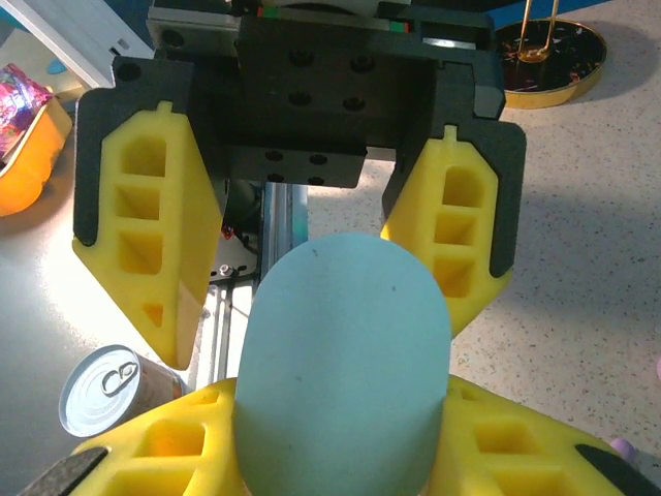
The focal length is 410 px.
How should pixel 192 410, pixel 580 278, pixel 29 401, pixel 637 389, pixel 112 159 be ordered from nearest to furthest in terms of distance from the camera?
pixel 192 410 → pixel 112 159 → pixel 637 389 → pixel 580 278 → pixel 29 401

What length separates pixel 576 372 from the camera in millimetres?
310

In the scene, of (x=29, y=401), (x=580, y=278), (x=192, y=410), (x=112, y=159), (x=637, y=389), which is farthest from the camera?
(x=29, y=401)

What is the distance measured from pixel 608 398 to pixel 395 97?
0.982 ft

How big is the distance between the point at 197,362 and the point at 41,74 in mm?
727

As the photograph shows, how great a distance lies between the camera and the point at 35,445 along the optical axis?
389 mm

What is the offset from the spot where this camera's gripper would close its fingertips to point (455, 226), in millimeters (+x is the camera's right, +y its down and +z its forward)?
(31, -41, 14)

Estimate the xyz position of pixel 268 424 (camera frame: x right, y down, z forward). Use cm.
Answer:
(-1.1, 3.1, 7.2)

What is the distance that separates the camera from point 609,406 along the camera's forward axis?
0.961ft

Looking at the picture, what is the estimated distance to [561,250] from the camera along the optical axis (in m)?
0.37

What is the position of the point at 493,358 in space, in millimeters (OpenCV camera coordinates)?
(133, 87, 331)

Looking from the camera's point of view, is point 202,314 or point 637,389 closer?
point 637,389

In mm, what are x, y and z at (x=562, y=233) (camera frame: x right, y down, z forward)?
(217, -18, 377)

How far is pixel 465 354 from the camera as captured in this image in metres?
0.34

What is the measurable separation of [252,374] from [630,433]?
32.3cm

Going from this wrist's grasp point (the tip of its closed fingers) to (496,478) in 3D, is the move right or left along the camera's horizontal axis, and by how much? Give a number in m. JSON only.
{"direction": "right", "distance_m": 0.022}

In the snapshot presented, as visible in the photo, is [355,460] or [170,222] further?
[170,222]

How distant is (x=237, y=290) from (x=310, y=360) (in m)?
0.37

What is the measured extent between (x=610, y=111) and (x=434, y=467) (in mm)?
519

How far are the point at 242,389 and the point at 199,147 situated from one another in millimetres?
68

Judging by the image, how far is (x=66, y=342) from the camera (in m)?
0.45

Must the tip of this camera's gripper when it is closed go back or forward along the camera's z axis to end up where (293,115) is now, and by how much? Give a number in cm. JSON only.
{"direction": "forward", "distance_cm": 3.4}

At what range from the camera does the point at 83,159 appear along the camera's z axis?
96mm

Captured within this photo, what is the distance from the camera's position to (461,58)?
109 millimetres

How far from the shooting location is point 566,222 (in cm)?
38.2

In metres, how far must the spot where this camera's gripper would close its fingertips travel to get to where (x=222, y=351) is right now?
0.33

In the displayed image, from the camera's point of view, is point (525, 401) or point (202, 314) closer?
point (525, 401)
